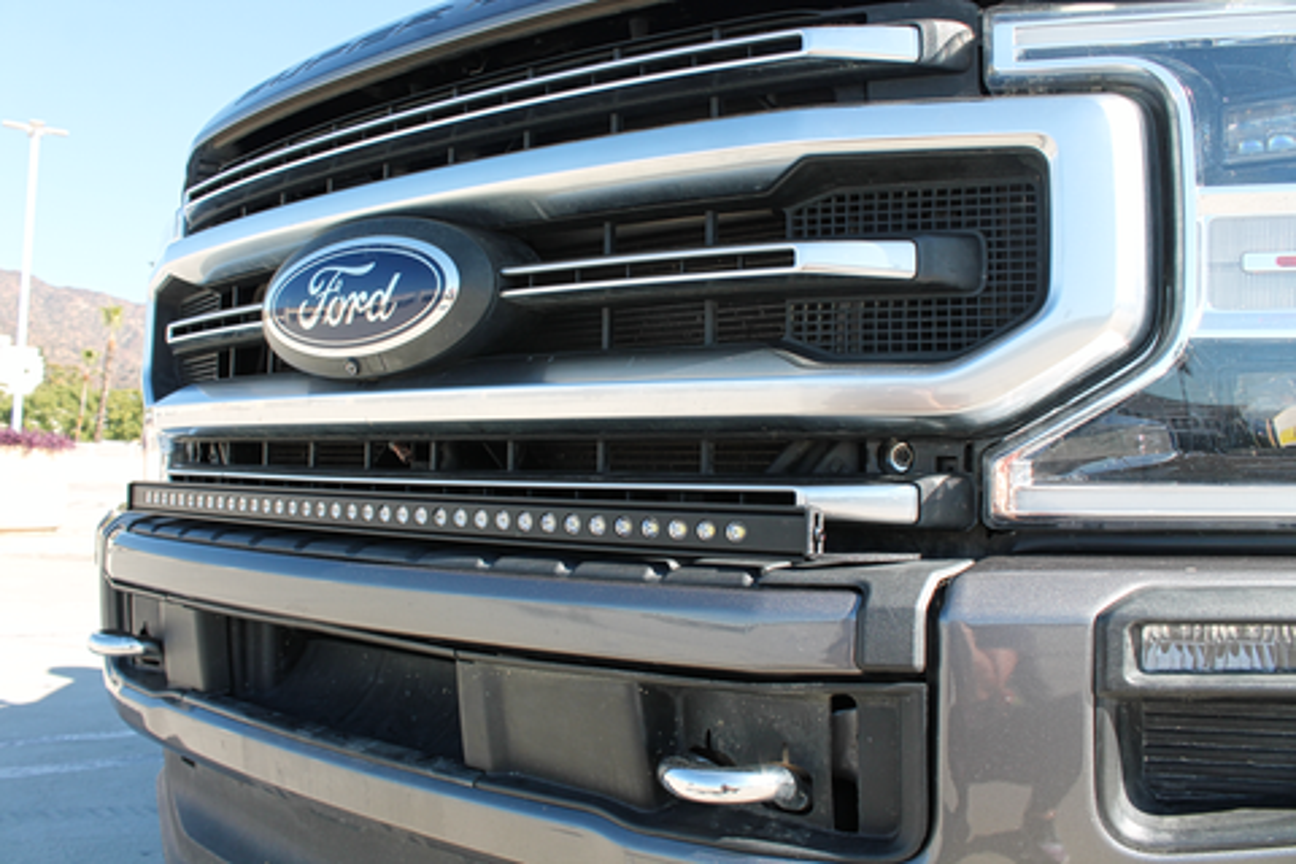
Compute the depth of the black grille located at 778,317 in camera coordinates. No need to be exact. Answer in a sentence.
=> The black grille located at 778,317 has a depth from the camera of 4 feet.
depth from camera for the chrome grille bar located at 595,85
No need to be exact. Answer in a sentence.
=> The distance from the camera to the chrome grille bar located at 595,85 comes out to 4 feet.
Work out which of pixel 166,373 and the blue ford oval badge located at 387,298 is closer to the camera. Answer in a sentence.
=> Between pixel 166,373 and the blue ford oval badge located at 387,298, the one more in the foreground is the blue ford oval badge located at 387,298.
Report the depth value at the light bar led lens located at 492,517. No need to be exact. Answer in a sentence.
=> The camera sees the light bar led lens located at 492,517 at a depth of 4 feet.
